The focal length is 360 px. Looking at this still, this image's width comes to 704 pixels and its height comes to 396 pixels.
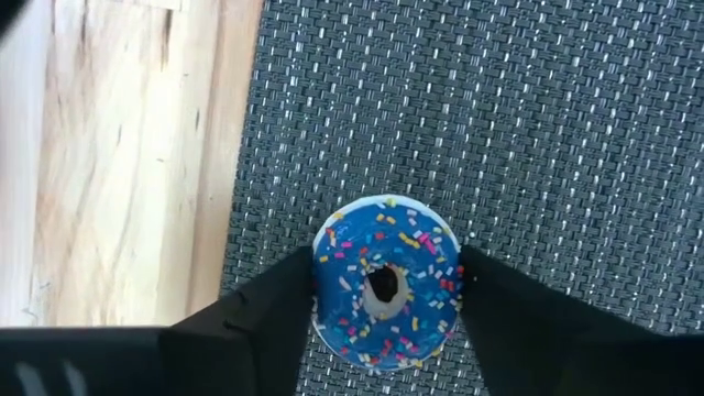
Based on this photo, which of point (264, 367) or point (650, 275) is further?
point (650, 275)

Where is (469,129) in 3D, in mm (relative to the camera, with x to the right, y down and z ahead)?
(33, -21, 103)

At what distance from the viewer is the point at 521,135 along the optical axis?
0.338 ft

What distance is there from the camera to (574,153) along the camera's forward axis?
103 millimetres

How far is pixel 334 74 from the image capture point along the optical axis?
0.10 m

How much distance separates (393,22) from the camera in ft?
0.33

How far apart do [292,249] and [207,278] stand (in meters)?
0.03

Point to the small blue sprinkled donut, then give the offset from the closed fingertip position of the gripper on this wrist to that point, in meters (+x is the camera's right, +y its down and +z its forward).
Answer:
(385, 283), offset (-0.002, 0.002, -0.015)

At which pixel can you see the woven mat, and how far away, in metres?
(528, 120), 0.103 metres

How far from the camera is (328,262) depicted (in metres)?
0.09

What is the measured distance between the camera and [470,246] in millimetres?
107

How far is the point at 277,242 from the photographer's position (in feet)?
0.34

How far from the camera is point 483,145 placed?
10.4cm

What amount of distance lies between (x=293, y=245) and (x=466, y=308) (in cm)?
5.1

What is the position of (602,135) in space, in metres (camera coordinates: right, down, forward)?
(0.072, -0.019, 0.103)

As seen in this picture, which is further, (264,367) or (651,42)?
(651,42)

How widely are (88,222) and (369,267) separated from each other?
82mm

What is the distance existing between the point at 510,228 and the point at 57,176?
0.13m
